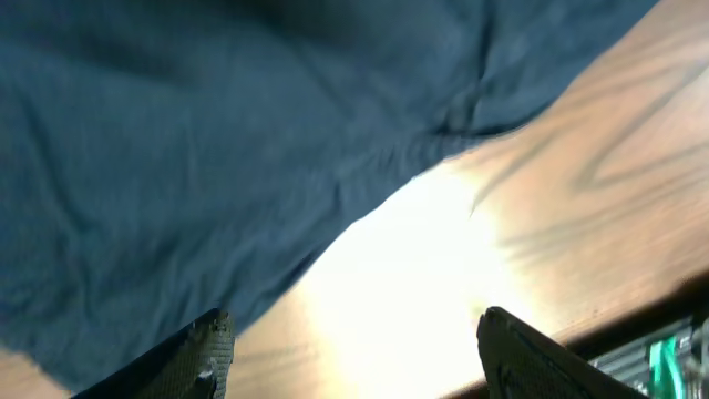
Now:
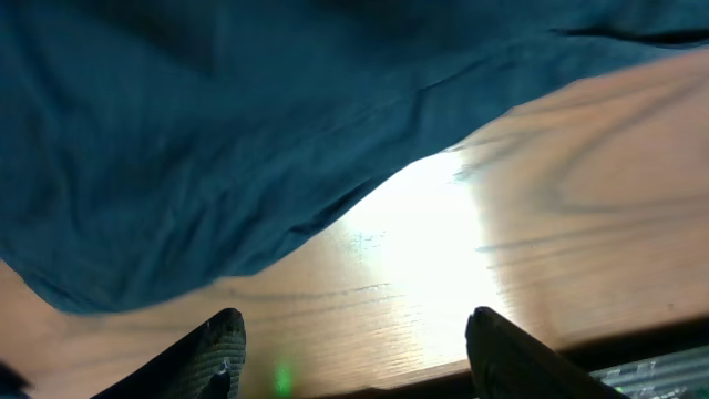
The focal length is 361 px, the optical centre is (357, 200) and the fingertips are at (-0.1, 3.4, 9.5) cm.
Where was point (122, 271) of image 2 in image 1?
[126, 349]
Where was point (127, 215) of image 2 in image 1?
[129, 302]
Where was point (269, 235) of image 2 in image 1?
[245, 300]
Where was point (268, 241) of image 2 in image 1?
[245, 304]
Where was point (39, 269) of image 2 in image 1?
[55, 359]
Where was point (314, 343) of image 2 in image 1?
[297, 394]
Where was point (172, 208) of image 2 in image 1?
[164, 293]
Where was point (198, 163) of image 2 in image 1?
[183, 254]
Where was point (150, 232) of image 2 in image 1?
[147, 313]
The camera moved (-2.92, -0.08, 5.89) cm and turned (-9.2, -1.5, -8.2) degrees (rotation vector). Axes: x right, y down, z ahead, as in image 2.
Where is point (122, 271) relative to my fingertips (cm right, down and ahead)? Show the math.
Same point in image 1: (126, 349)
Lens distortion: small, but the parallax is too slight for a reliable depth
Depth by eye ≈ 20.8 cm
Right of the camera ≈ -13.7 cm
Down from the camera ≈ 4.1 cm
Offset = (right, down, depth) - fingertips = (-13.7, 4.1, 20.8) - (-0.1, 3.4, 9.5) = (-13.6, 0.7, 11.3) cm
Between the fingers? no
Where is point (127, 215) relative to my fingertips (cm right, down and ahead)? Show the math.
Same point in image 1: (129, 302)
Lens distortion: small, but the parallax is too slight for a reliable depth
Depth by eye ≈ 18.9 cm
Right of the camera = (x - centre x) × depth / focal length = (127 - 357) × 18.9 / 361 = -12.0 cm
Down from the camera = (y - centre y) × depth / focal length = (215 - 200) × 18.9 / 361 = 0.8 cm
Offset = (right, down, depth) - fingertips = (-12.0, 0.8, 18.9) - (-0.1, 3.4, 9.5) = (-11.9, -2.6, 9.4) cm
Between the fingers? no
